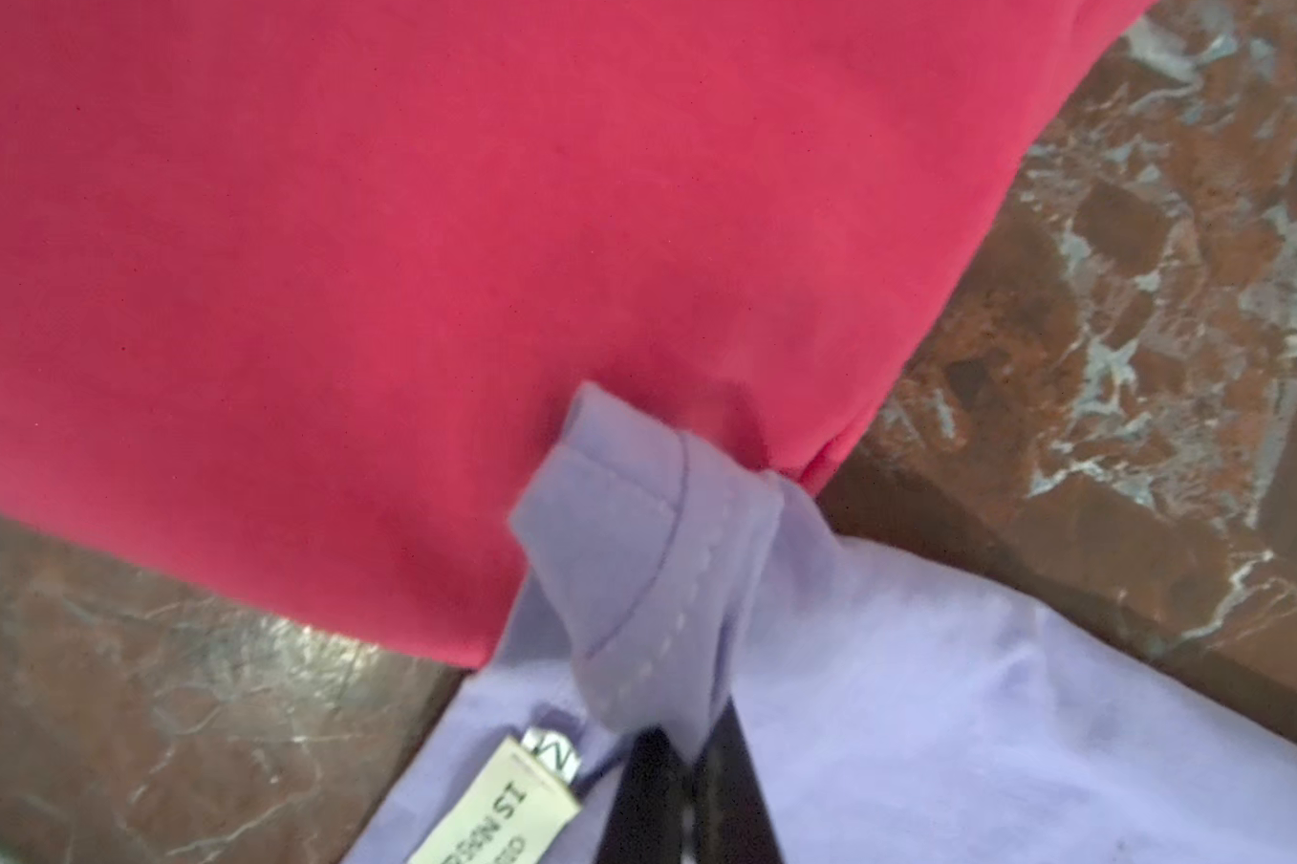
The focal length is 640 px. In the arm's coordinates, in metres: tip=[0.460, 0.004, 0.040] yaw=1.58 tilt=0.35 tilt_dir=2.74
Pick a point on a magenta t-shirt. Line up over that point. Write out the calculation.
Magenta t-shirt: pixel (371, 133)
Going straight down, the gripper lands at: (660, 620)
Gap right in the image ≈ -0.038 m
Gap up in the image ≈ 0.078 m
Image right, in the arm's axes = (cos(yaw), sin(yaw)) = (cos(1.58), sin(1.58)) = (-0.009, 1.000)
Image up, in the arm's axes = (-sin(yaw), cos(yaw)) = (-1.000, -0.009)
Move = gap right × image right + gap up × image up = -0.038 × (-0.009, 1.000) + 0.078 × (-1.000, -0.009) = (-0.078, -0.039) m
New position = tip + move = (0.460, 0.004) + (-0.078, -0.039) = (0.382, -0.035) m
Length of the move = √((-0.078)² + (-0.039)²) = 0.087 m
Lined up before moving (within 0.02 m)? 0.087 ≥ 0.02, so no
